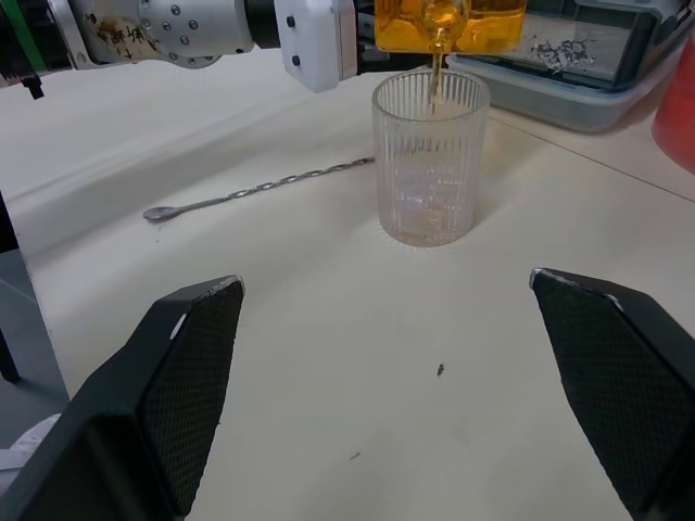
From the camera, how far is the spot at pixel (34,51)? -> 25.4 cm
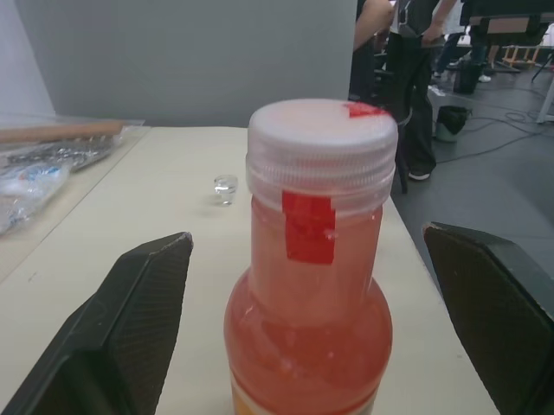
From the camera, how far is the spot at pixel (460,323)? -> 8.0 cm
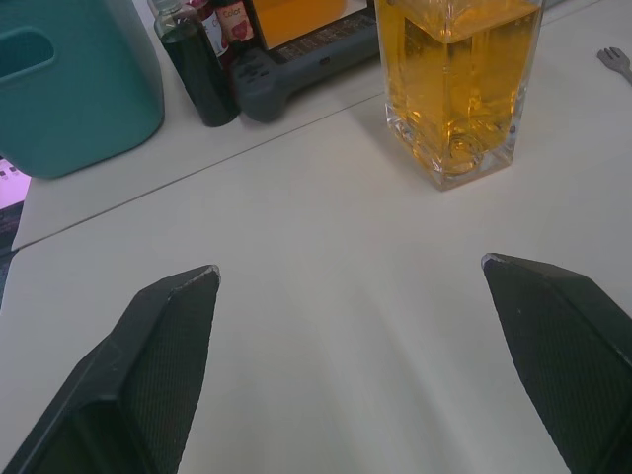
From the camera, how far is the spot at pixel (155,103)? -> 35.7 cm
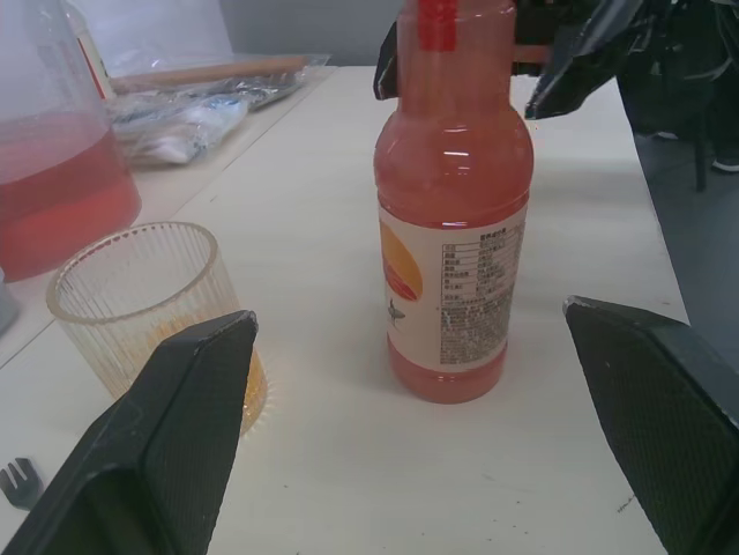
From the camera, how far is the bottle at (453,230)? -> 17.3 cm
